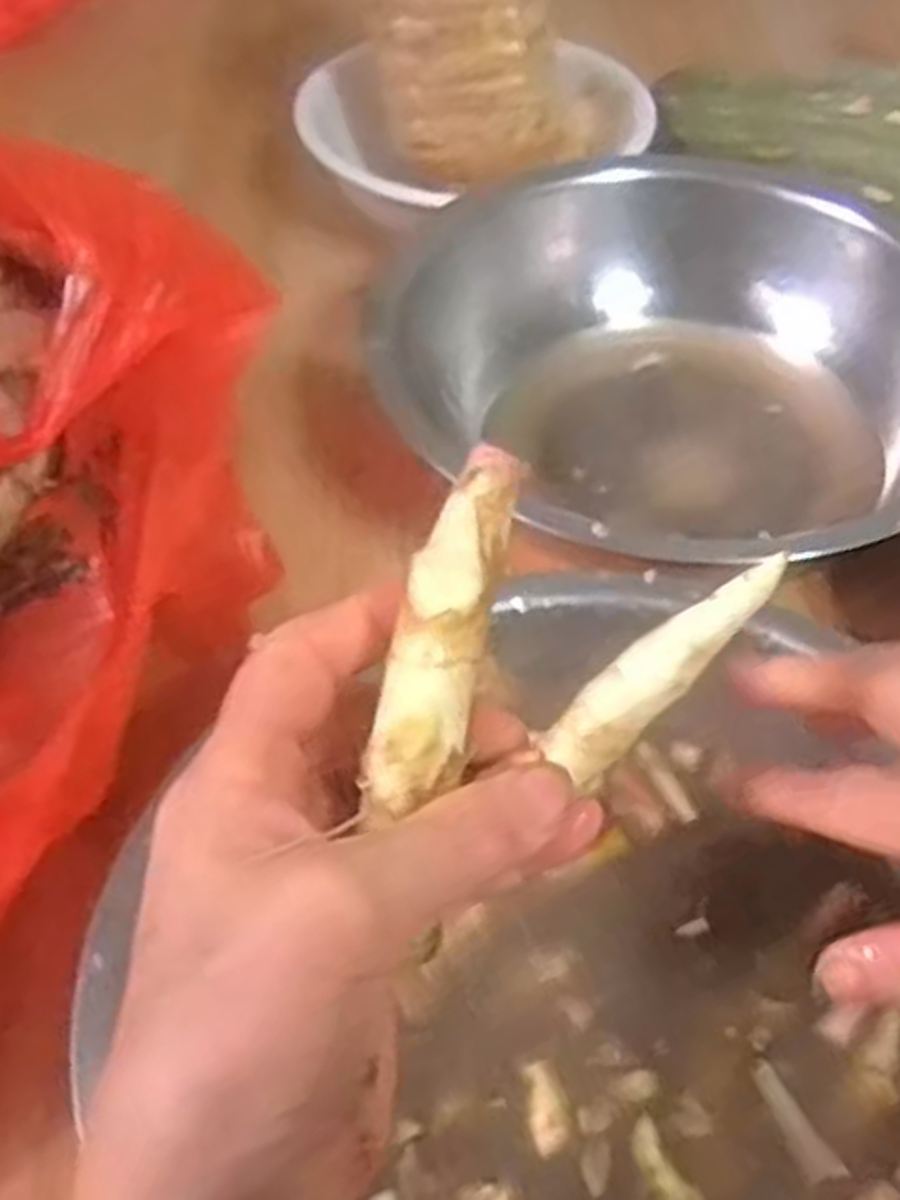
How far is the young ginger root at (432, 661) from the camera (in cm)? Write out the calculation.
Edge pixels: (477, 448), (405, 817)
Real span ≈ 8.7 cm
Apparent span = √((477 - 405)² + (817 - 448)²) = 376 px
Focal length ≈ 1230 px
Distance from the camera = focal length · real span / apparent span = 1230 · 8.7 / 376 = 28.5 cm
